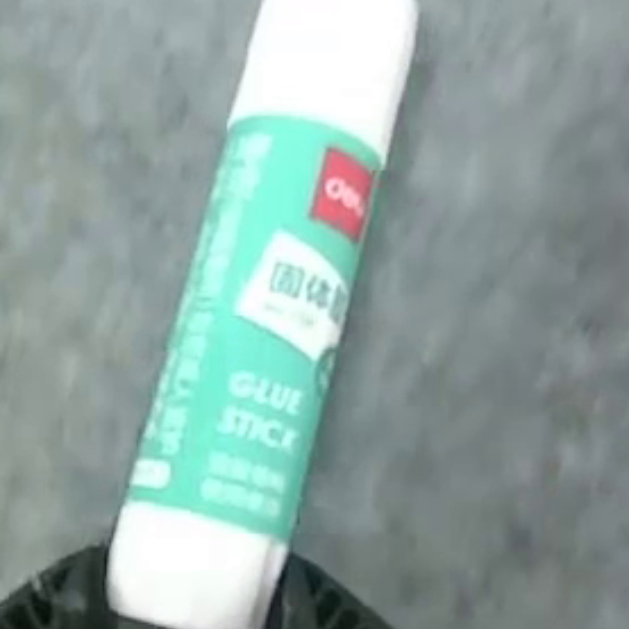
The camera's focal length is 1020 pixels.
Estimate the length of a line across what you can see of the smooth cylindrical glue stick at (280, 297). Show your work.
Real size: about 2.2 cm
Opposite edges: (188, 272), (343, 315)
Apparent size = sqrt((343 - 188)^2 + (315 - 272)^2) = 161 px
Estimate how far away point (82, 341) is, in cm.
13.9
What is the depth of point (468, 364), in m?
0.151
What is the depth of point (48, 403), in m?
0.136
